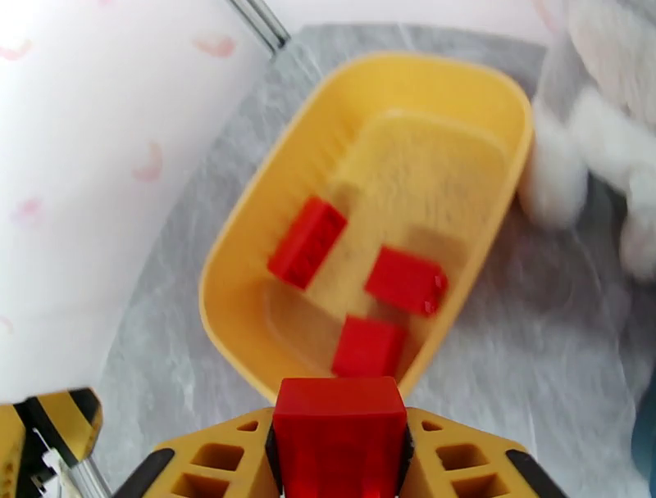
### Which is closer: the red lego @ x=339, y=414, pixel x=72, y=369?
the red lego @ x=339, y=414

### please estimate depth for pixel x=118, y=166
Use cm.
about 37.6 cm

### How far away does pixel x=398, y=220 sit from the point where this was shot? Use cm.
about 25.0 cm

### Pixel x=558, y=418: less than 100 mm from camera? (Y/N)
N

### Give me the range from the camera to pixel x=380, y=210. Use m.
about 0.259 m

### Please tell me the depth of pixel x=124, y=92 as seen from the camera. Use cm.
about 33.9 cm

